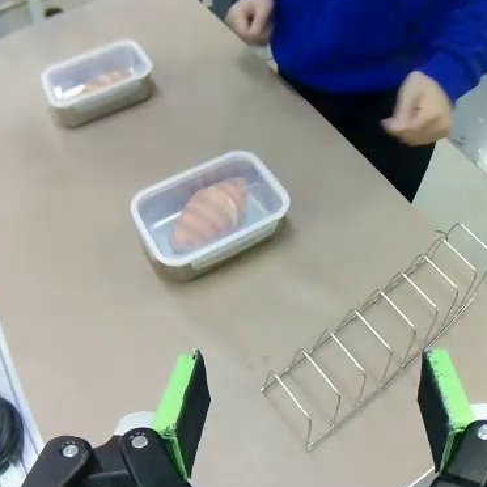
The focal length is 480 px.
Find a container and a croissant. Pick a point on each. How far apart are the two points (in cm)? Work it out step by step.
Container: pixel (157, 204), depth ~ 63.9 cm
Croissant: pixel (212, 211), depth ~ 64.8 cm
Difference across the image ~ 7.6 cm
Depth difference = 64.8 - 63.9 = 0.9 cm
Distance = sqrt(difference across the image**2 + depth difference**2) = sqrt(7.6**2 + 0.9**2) = 7.7 cm
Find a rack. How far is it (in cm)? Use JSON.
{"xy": [331, 377], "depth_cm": 53.6}
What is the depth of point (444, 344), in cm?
56.4
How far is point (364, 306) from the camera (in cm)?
59.1
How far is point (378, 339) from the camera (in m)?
0.567
